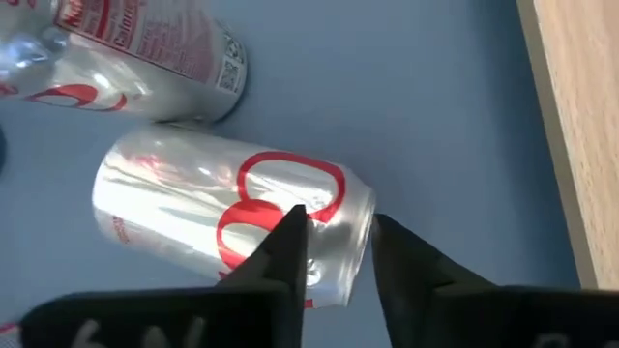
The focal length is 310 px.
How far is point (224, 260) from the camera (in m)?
0.123
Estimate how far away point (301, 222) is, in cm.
9.5
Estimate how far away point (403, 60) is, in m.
0.150
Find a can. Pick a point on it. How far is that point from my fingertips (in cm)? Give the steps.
Where the fingertips would meet: at (344, 228), depth ≈ 10.9 cm
Can: at (196, 191), depth ≈ 12.6 cm
Forward = object depth - fingertip depth = 12.6 - 10.9 = 1.7 cm
Right of the fingertips ≈ -5.8 cm
Down from the fingertips ≈ -1.2 cm
Distance = √(forward² + right² + down²) = √(1.7² + (-5.8)² + (-1.2)²) = 6.2 cm
